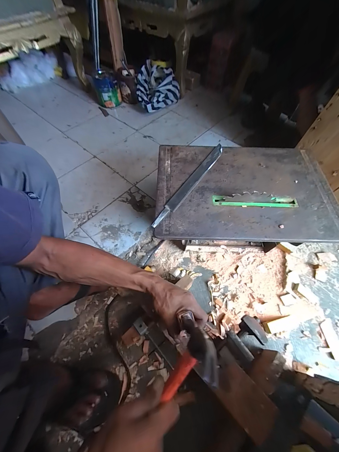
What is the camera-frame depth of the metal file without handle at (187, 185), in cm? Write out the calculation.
Edges: (222, 148), (152, 227)
Actual size parallel to the image plane ≈ 30.5 cm
Size in pixels = √((222 − 152)² + (227 − 148)²) = 106 px
Focal length ≈ 170 px
Distance from the camera = focal length × actual size / size in pixels = 170 × 30.5 / 106 = 48.9 cm
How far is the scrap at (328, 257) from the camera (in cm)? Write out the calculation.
Edges: (317, 258), (336, 258)
Actual size parallel to the image plane ≈ 7.1 cm
Size in pixels = 336 − 317 = 19 px
Distance from the camera = focal length × actual size / size in pixels = 170 × 7.1 / 19 = 63.5 cm
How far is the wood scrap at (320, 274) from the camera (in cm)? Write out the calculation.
Edges: (320, 265), (320, 281)
Actual size parallel to the image plane ≈ 5.7 cm
Size in pixels = 281 − 265 = 16 px
Distance from the camera = focal length × actual size / size in pixels = 170 × 5.7 / 16 = 60.6 cm
